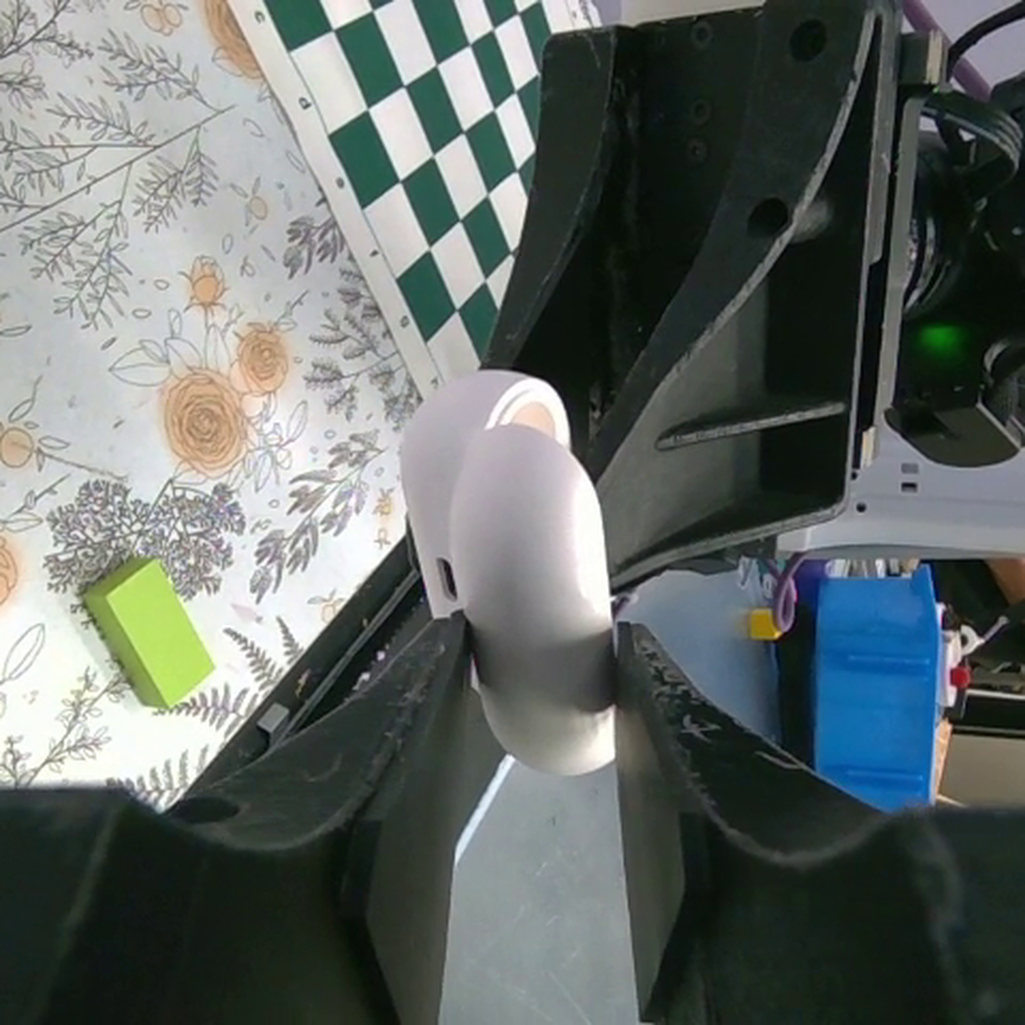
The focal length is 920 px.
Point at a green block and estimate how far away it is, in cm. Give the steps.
Pixel: (135, 607)
Endpoints: (115, 571), (187, 695)
Size in pixels = √((187 − 115)² + (695 − 571)²) = 143 px
Actual size ≈ 5.2 cm
Depth = focal length × actual size ÷ size in pixels = 920 × 5.2 ÷ 143 = 33.5 cm
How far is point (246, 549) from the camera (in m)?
0.378
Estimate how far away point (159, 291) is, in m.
0.345
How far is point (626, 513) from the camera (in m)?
0.169
